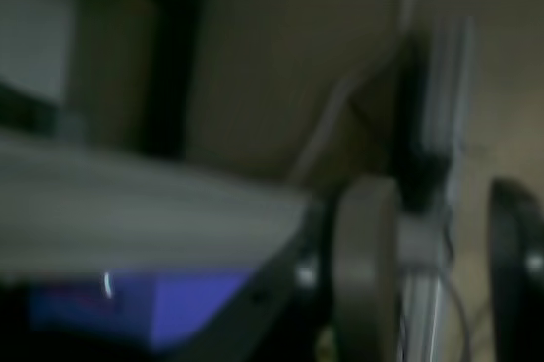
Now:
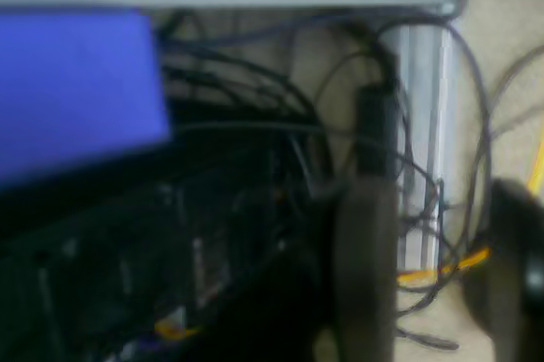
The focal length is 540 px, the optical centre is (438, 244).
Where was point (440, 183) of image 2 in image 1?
out of view
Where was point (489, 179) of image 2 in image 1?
out of view
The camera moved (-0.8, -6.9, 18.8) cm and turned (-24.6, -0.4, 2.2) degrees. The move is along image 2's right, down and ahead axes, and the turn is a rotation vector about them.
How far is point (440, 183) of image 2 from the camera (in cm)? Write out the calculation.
Match in image 1: out of view, so can't triangulate
Depth by eye ~ 74.5 cm
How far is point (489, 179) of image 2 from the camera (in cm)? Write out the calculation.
Match in image 1: out of view, so can't triangulate
Depth by eye ~ 74.5 cm
